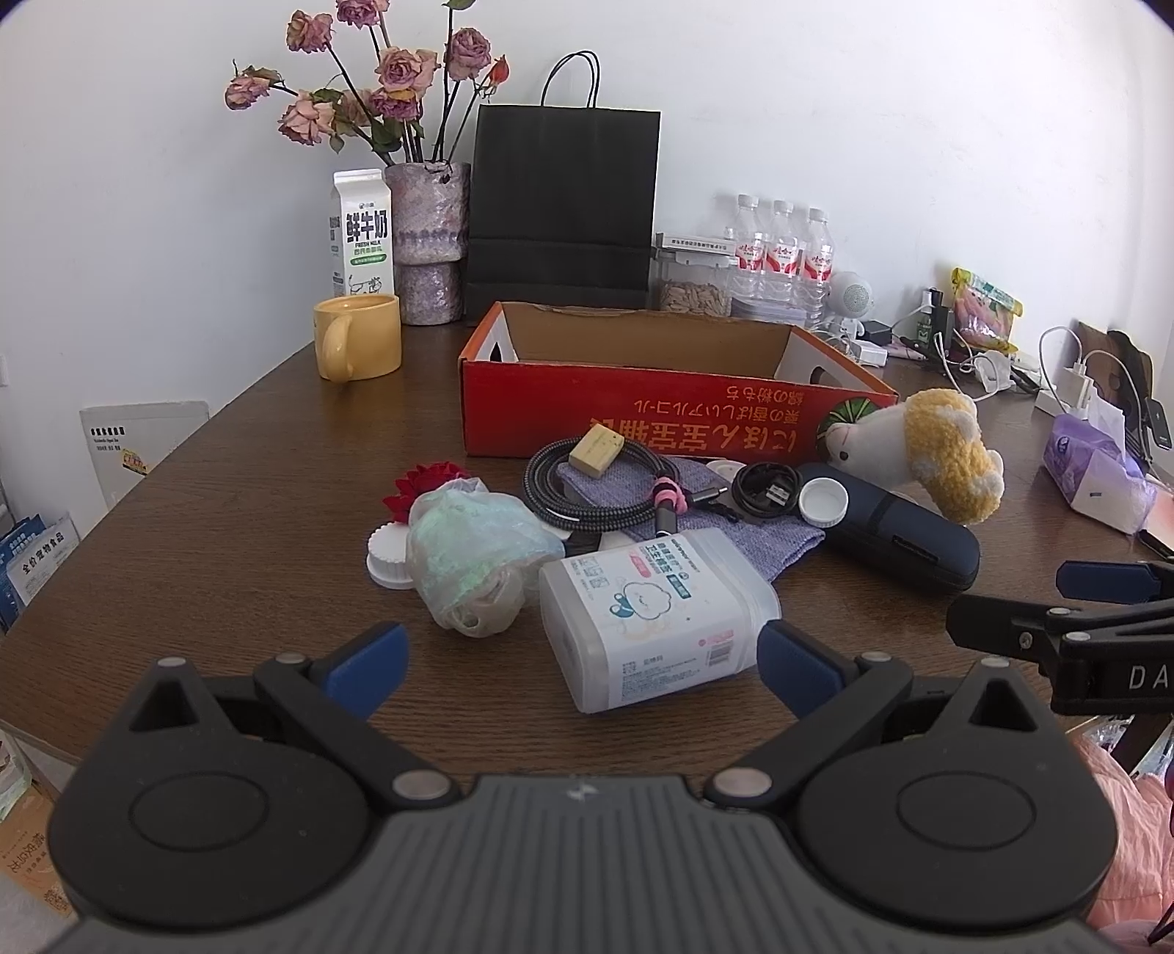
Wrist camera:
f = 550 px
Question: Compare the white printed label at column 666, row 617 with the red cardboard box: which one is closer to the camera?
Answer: the white printed label

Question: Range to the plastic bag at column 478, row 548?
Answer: about 21.4 centimeters

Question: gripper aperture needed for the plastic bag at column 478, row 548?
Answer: about 6.2 centimeters

